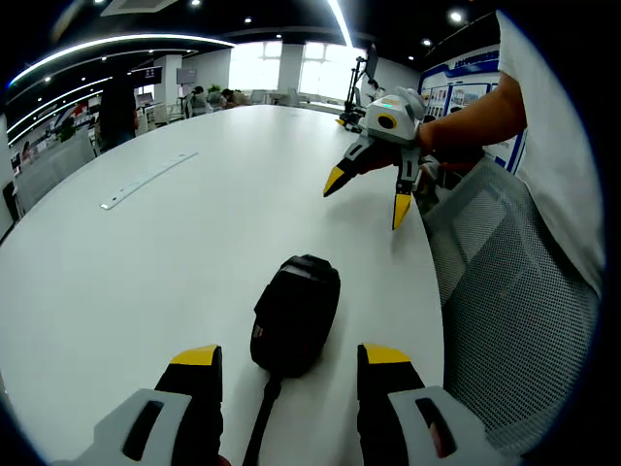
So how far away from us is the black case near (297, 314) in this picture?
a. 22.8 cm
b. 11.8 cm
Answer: b
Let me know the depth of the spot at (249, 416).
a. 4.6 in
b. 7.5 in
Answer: a
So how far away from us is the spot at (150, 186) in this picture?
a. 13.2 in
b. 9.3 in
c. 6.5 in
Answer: a
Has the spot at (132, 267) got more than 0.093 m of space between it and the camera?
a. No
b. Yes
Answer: b
